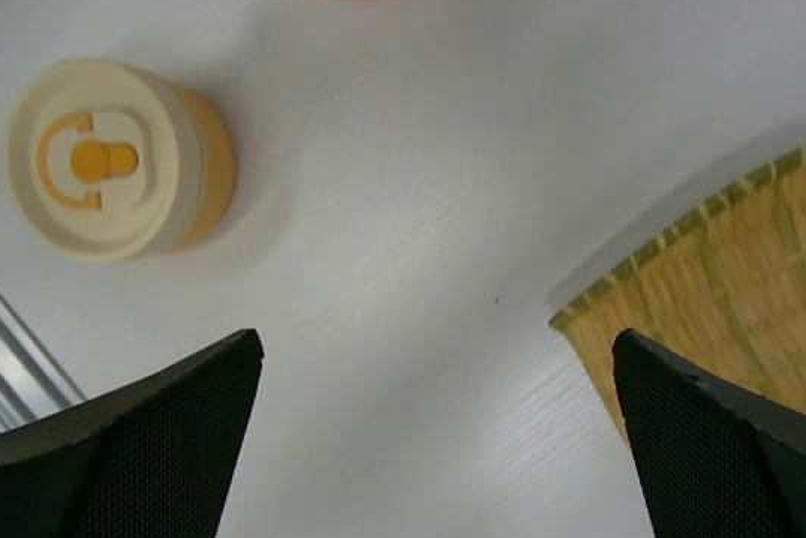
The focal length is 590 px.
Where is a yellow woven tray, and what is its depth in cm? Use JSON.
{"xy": [788, 285], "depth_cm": 32.2}
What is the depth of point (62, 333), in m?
0.417
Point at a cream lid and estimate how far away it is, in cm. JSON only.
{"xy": [104, 150], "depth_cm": 32.5}
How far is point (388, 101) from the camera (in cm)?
36.1
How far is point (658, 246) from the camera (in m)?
0.309
